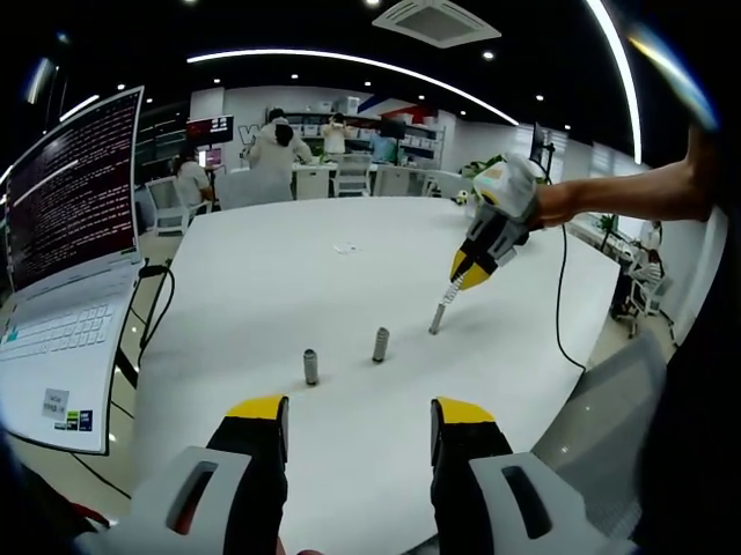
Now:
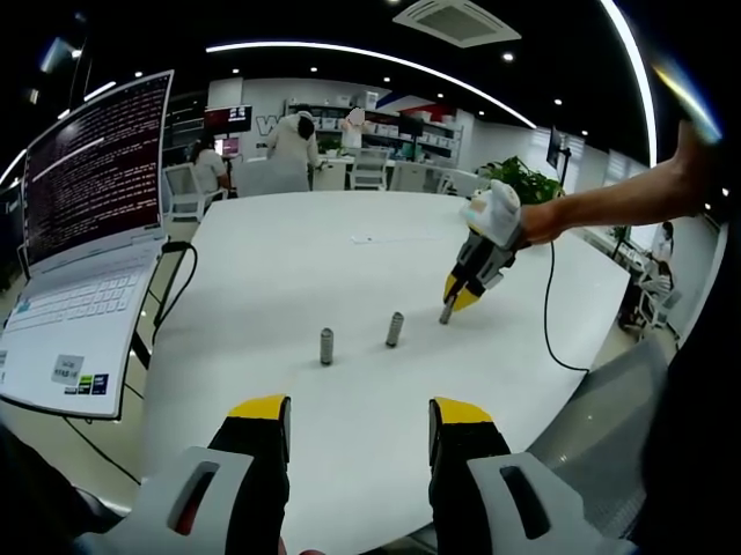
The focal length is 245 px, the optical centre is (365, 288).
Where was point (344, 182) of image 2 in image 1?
[328, 189]
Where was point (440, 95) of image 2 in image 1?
[421, 97]
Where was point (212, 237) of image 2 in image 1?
[194, 254]
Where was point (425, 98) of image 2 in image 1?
[406, 101]
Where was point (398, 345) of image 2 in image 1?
[386, 359]
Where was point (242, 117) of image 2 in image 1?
[224, 127]
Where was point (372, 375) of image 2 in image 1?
[361, 392]
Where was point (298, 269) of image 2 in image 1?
[281, 284]
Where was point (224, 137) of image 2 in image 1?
[206, 148]
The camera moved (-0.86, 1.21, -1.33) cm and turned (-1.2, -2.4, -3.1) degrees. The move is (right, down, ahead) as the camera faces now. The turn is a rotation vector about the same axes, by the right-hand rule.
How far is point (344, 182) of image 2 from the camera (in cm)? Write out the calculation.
Match in image 1: (328, 189)
Lens distortion: too large to triangulate
Estimated depth ≈ 290.1 cm
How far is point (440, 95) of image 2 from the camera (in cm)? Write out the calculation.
Match in image 1: (421, 97)
Lens distortion: too large to triangulate
Estimated depth ≈ 484.0 cm
